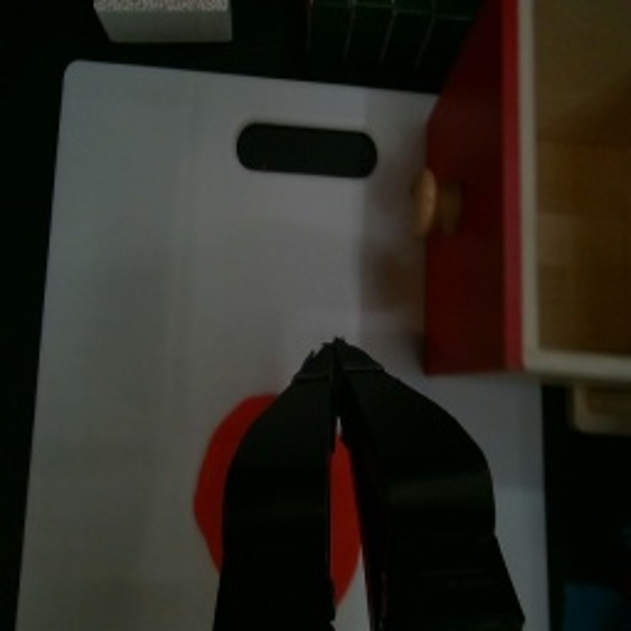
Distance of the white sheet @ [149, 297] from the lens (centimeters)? 21.1 centimeters
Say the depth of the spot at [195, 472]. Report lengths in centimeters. 20.2 centimeters
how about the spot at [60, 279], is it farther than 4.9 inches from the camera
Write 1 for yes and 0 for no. 1
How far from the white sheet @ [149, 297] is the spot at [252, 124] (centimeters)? 9.5 centimeters
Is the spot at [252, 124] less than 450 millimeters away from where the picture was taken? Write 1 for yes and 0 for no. 1
